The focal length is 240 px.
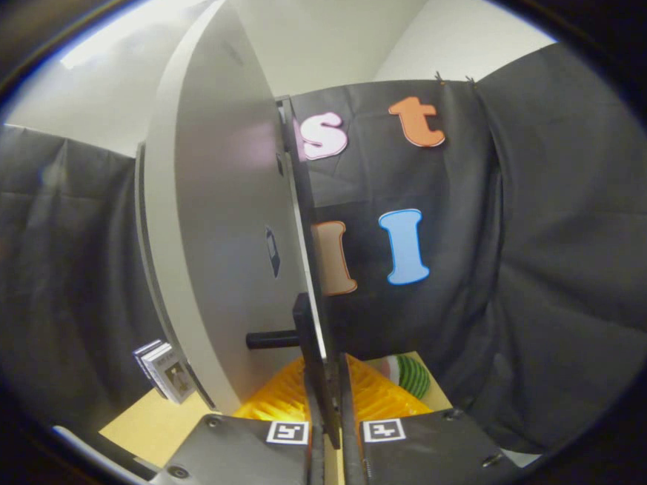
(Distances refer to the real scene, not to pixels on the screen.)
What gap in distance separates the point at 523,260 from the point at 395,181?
0.501 meters

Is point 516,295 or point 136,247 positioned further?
point 136,247

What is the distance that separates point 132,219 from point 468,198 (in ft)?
4.318

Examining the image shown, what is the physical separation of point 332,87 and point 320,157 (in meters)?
0.333

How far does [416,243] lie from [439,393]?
21.28 inches

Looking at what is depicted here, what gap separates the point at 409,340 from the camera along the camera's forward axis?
774 mm

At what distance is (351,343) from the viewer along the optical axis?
0.822 m

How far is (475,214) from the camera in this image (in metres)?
0.651

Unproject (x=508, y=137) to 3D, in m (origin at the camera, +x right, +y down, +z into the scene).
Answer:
(0.582, -0.404, 0.536)

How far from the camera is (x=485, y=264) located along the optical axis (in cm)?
67.7

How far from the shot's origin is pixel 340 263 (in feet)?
2.577

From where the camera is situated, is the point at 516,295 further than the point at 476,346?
No

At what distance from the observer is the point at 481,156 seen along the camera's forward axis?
2.035 feet

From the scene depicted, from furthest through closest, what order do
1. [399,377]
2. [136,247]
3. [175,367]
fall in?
1. [136,247]
2. [175,367]
3. [399,377]

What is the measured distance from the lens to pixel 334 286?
80.0 cm

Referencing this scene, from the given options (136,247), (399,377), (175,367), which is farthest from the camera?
(136,247)

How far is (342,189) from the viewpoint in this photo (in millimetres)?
756

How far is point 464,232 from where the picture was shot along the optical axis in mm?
675

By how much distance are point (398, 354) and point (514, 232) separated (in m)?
0.645

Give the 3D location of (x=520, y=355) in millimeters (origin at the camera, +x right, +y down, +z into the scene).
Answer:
(685, 431, 540)

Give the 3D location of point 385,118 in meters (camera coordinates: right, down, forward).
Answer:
(0.201, -0.474, 0.690)

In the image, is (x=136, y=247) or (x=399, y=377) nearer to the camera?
(x=399, y=377)

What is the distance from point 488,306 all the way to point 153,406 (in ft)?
4.462
